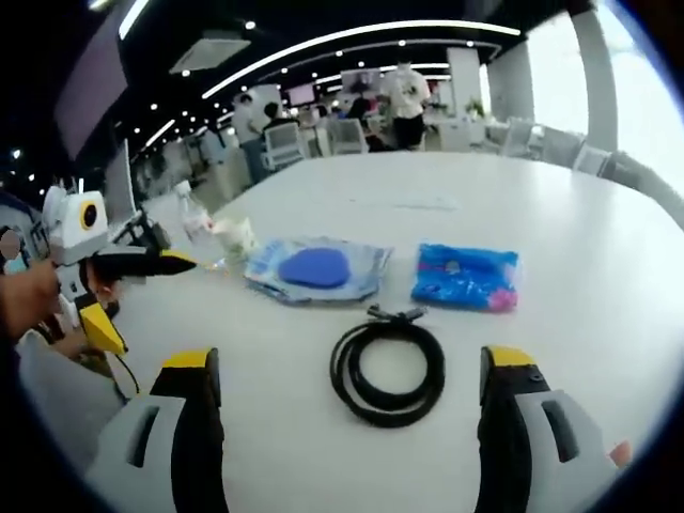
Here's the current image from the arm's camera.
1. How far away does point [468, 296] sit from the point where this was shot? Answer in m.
0.226 meters or so.
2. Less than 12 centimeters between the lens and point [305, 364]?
nope
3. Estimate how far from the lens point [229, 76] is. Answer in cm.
Approximately 323.5 centimeters.
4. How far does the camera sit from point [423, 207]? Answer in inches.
About 17.7 inches from the camera.
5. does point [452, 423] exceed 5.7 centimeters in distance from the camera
yep
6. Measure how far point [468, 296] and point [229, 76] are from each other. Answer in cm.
About 550.8 centimeters.
